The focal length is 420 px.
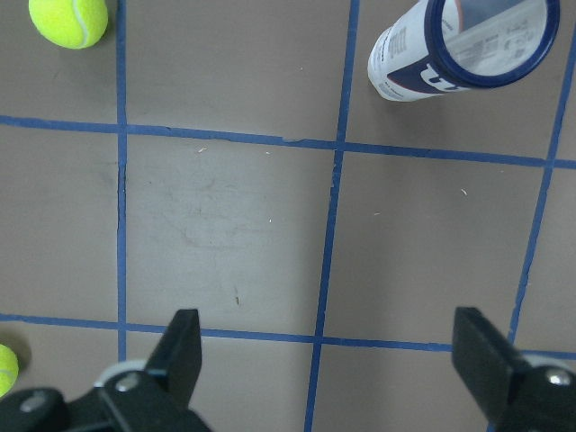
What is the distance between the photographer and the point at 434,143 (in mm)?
466

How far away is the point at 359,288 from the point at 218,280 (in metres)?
0.168

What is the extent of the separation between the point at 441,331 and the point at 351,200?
20.2cm

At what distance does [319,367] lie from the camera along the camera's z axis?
0.525 m

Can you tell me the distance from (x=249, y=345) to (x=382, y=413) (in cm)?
19.6

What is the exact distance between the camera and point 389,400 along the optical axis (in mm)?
538

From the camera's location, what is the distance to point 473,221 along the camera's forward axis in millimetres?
487

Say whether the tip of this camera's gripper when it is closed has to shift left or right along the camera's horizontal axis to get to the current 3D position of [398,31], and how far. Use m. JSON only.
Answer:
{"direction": "right", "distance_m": 0.067}

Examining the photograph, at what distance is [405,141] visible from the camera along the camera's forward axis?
0.465 meters

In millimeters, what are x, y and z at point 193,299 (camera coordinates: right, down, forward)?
(-122, 101, 501)

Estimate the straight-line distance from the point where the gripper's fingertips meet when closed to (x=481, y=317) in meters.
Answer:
0.054

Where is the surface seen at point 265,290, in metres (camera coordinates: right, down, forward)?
(-0.036, 0.090, 0.501)

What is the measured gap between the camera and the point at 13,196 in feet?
1.538

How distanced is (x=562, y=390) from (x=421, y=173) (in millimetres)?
398

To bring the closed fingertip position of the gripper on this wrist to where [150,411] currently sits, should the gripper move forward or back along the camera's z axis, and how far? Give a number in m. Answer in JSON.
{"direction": "back", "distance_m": 0.073}

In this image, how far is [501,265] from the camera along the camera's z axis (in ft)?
1.641

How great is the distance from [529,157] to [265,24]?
325mm

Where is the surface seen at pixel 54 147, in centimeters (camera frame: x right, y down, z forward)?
(-26.3, -7.3, 45.8)

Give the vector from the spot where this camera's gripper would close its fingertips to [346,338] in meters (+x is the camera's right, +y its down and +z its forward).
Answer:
(0.052, 0.114, 0.358)

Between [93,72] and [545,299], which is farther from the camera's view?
[545,299]

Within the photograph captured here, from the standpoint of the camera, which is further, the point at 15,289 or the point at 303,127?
the point at 15,289

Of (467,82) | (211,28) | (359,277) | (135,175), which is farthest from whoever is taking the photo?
(359,277)

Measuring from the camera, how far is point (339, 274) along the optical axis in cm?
49.8

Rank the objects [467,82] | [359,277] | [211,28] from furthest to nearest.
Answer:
[359,277] → [211,28] → [467,82]

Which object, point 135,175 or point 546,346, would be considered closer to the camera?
point 135,175

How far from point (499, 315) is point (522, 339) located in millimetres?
47

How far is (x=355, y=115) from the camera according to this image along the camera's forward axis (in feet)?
1.499
